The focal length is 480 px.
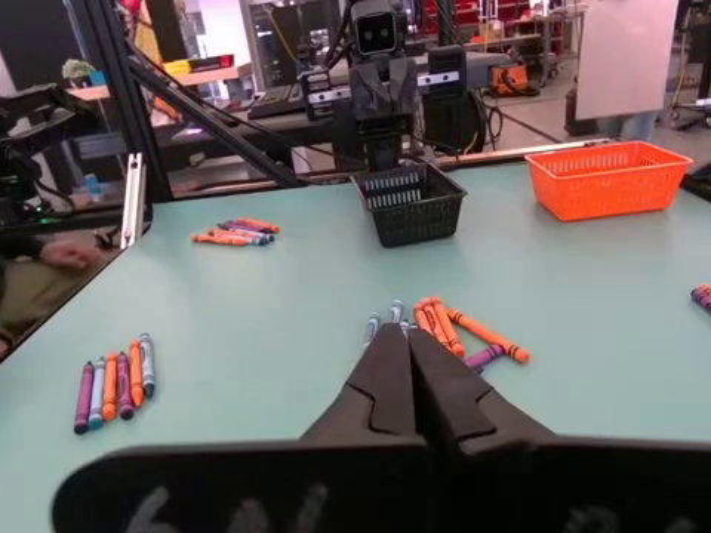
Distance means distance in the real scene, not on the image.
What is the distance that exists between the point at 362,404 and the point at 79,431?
0.35 metres

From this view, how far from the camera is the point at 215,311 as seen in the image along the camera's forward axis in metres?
0.46

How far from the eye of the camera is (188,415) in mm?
342

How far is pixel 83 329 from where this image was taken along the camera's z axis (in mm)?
463

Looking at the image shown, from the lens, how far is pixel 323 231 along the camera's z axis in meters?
0.61

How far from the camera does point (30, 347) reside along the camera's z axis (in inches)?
17.65

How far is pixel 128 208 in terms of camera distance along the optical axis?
2.224 feet

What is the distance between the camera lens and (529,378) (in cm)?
33.3

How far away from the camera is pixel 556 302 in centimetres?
40.9

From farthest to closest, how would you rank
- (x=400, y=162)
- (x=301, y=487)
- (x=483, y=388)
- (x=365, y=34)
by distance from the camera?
(x=400, y=162)
(x=365, y=34)
(x=483, y=388)
(x=301, y=487)

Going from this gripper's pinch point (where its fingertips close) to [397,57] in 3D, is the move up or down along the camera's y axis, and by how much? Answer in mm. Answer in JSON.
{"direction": "up", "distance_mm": 241}

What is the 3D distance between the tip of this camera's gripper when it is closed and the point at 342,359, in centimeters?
27.4

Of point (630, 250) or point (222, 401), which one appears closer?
point (222, 401)

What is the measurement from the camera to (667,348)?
34.1 cm

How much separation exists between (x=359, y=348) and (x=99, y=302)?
0.30 m

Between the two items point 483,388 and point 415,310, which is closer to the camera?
point 483,388

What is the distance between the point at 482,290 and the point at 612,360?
0.428 ft

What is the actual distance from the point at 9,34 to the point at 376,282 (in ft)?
12.46

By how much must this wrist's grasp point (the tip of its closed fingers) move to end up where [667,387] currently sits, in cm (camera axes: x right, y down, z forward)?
(19.3, 6.1, 20.0)

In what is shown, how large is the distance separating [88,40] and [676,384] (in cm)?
75.7

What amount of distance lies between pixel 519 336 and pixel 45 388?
15.08 inches

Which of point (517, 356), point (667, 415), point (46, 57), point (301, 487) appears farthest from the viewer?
point (46, 57)

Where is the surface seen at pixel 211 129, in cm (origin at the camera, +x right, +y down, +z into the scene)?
(-21.1, -20.1, 70.5)

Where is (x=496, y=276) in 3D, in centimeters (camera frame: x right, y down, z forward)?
(13.7, 0.9, 46.1)

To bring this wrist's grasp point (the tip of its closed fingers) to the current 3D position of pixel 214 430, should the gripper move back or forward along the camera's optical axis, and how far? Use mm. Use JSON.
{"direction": "forward", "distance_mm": 217}

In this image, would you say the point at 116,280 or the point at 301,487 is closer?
the point at 301,487

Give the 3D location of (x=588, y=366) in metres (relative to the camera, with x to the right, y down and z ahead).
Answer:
(0.165, 0.071, 0.334)
